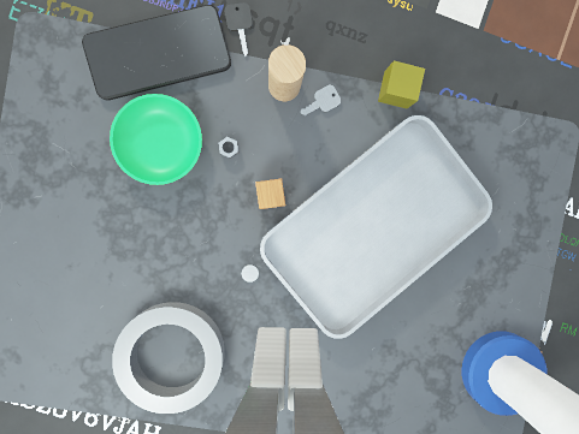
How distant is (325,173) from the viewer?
0.460 meters

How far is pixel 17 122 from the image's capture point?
44.2cm

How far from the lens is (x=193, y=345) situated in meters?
0.455

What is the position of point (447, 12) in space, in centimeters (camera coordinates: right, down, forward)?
(17.3, -22.5, 46.5)

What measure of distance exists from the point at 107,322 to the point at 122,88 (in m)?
0.247

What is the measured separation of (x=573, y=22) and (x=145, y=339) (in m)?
0.591

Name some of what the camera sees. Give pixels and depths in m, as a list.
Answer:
- cylinder (285, 72): 0.391 m
- block (270, 194): 0.420 m
- tray (376, 226): 0.461 m
- nut (228, 141): 0.444 m
- coin (249, 273): 0.455 m
- key (323, 100): 0.455 m

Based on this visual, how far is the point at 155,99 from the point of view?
1.422 feet

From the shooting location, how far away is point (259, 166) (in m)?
0.456

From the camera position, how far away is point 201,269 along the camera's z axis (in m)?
0.454

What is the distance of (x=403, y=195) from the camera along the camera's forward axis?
0.462 metres

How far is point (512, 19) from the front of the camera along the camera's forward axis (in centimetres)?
46.9

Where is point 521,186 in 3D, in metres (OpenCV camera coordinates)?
(0.263, -0.034, 0.472)

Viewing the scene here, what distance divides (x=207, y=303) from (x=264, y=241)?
9.5cm

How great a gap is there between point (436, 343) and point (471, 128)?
24.5 cm
